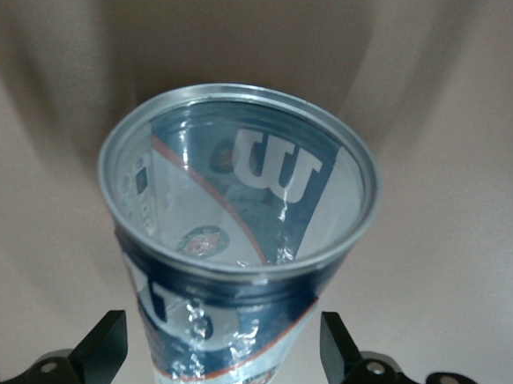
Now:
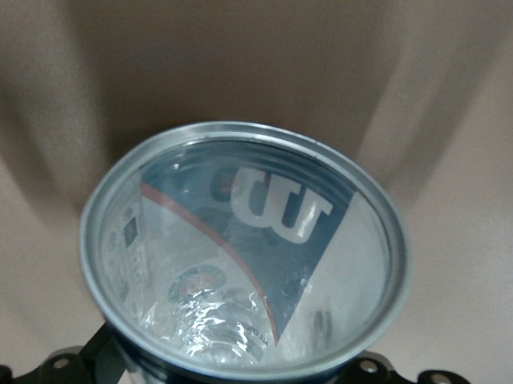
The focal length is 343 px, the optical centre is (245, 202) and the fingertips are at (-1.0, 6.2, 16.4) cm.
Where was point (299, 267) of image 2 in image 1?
[294, 226]
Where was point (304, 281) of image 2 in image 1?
[298, 239]
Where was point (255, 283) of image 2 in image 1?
[255, 244]
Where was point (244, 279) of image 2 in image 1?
[245, 241]
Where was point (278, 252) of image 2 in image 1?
[275, 212]
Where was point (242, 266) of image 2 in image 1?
[244, 227]
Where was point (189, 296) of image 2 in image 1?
[195, 255]
